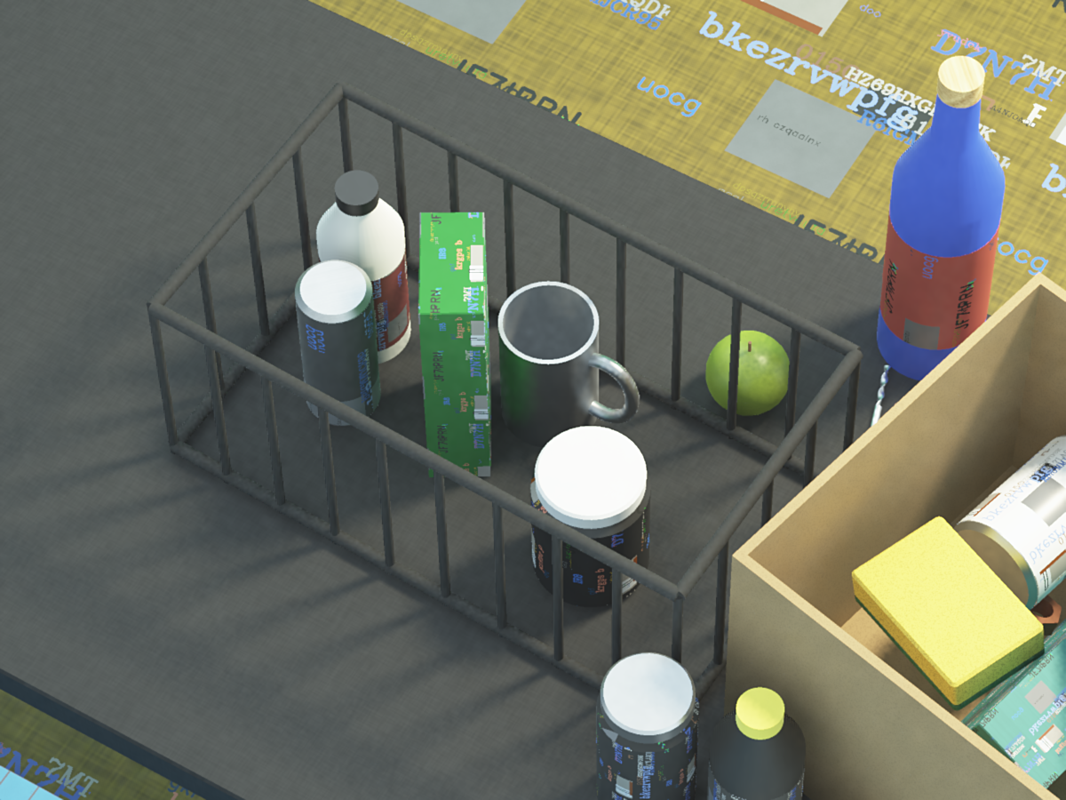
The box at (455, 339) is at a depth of 8.7 feet.
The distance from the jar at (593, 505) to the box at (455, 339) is 0.5 feet.
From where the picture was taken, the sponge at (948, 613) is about 8.3 feet away.
